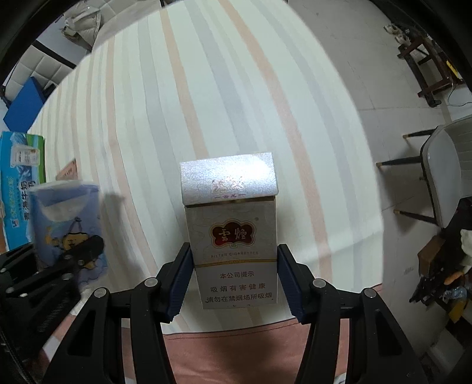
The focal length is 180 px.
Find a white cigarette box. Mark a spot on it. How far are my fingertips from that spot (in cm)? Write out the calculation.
Where the fingertips would meet: at (236, 250), depth ≈ 12.9 cm
White cigarette box: at (228, 195), depth ≈ 10.2 cm
Forward = object depth - fingertip depth = 10.2 - 12.9 = -2.7 cm
Right of the fingertips ≈ -0.5 cm
Down from the fingertips ≈ -4.0 cm
Total distance = √(forward² + right² + down²) = √((-2.7)² + (-0.5)² + (-4.0)²) = 4.9 cm
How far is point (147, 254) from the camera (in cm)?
16.9
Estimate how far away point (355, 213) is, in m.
0.146
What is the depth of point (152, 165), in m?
0.157
